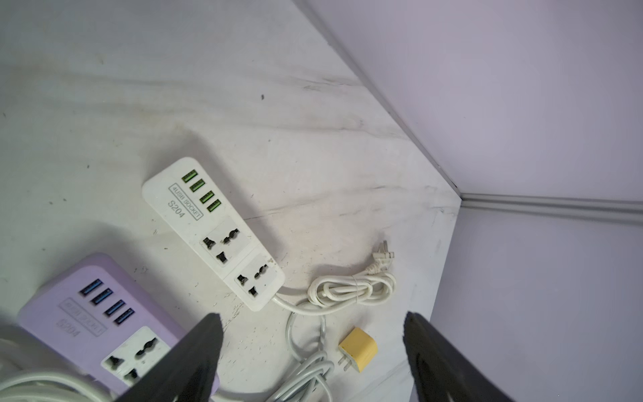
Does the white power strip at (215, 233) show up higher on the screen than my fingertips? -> Yes.
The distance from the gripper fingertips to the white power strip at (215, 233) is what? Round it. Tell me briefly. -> Close to 15 cm.
